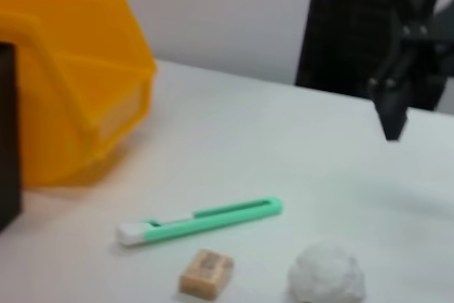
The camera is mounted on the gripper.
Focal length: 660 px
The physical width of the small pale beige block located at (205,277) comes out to 2.5 centimeters.
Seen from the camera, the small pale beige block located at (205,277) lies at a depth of 36.5 centimeters.
